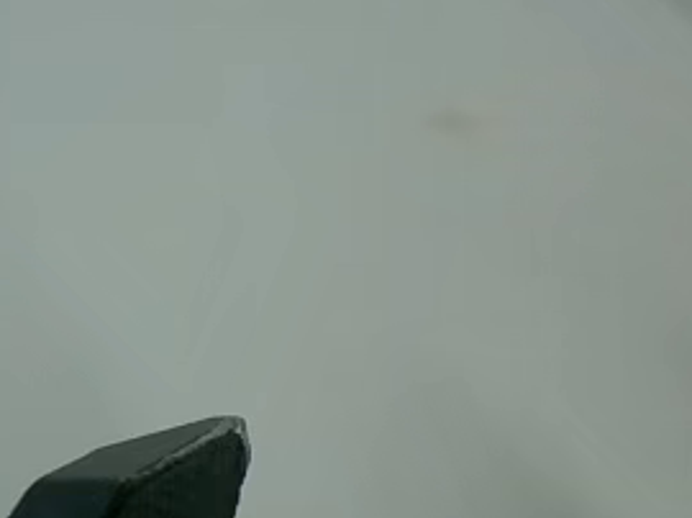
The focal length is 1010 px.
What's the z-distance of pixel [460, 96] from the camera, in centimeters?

23.1 cm

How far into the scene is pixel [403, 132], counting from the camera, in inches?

8.8 in

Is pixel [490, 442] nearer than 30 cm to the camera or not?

yes

